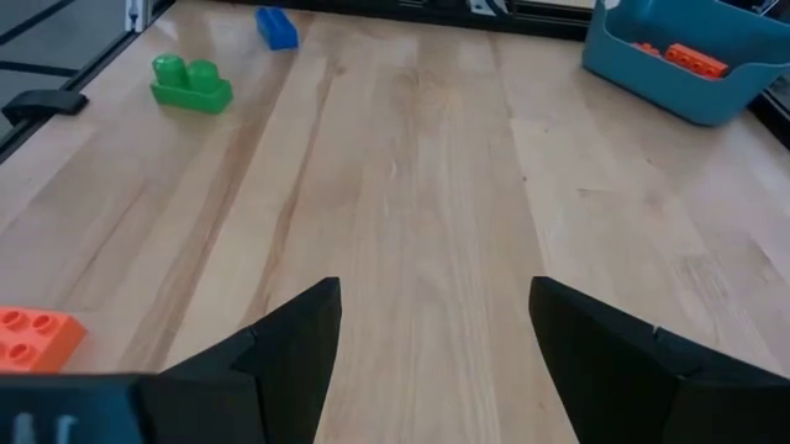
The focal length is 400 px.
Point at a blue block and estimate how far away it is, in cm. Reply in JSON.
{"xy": [274, 28], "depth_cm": 44.7}
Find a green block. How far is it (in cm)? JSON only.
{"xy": [191, 82], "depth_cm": 35.1}
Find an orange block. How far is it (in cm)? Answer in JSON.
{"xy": [30, 336], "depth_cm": 20.3}
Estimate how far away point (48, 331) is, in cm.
20.4
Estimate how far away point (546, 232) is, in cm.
30.8
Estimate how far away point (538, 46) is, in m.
0.53
